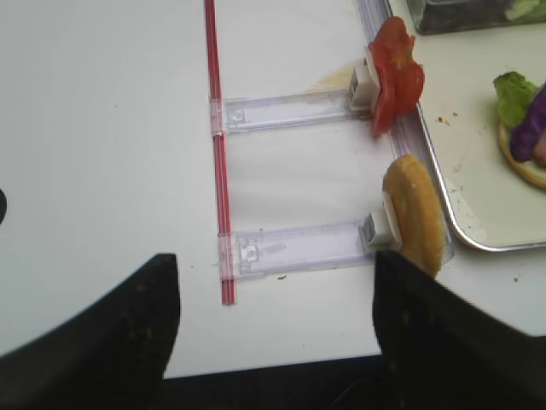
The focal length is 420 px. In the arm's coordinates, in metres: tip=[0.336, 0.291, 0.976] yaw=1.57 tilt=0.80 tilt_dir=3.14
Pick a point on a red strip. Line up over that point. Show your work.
Red strip: at (218, 138)
Where the gripper would land: (272, 339)
Gap right in the picture ≈ -0.050 m
Gap up in the picture ≈ 0.178 m
Picture right, in the arm's axes = (cos(yaw), sin(yaw)) = (cos(1.57), sin(1.57)) = (0.001, 1.000)
Picture up, in the arm's axes = (-sin(yaw), cos(yaw)) = (-1.000, 0.001)
Move = gap right * picture right + gap up * picture up = -0.050 * (0.001, 1.000) + 0.178 * (-1.000, 0.001) = (-0.178, -0.050) m
Target = tip + move = (0.336, 0.291) + (-0.178, -0.050) = (0.158, 0.241) m
Length of the move = sqrt((-0.178)^2 + (-0.050)^2) = 0.185 m
Lined up before moving (within 0.02 m)? 0.185 >= 0.02, so no
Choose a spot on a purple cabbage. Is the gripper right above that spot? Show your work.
Purple cabbage: at (525, 134)
Where the gripper would land: (272, 339)
Gap right in the picture ≈ 0.211 m
Gap up in the picture ≈ 0.156 m
Picture right, in the arm's axes = (cos(yaw), sin(yaw)) = (cos(1.57), sin(1.57)) = (0.001, 1.000)
Picture up, in the arm's axes = (-sin(yaw), cos(yaw)) = (-1.000, 0.001)
Move = gap right * picture right + gap up * picture up = 0.211 * (0.001, 1.000) + 0.156 * (-1.000, 0.001) = (-0.156, 0.211) m
Target = tip + move = (0.336, 0.291) + (-0.156, 0.211) = (0.180, 0.502) m
Length of the move = sqrt((-0.156)^2 + 0.211^2) = 0.262 m
Lined up (within 0.02 m)? 0.262 >= 0.02, so no
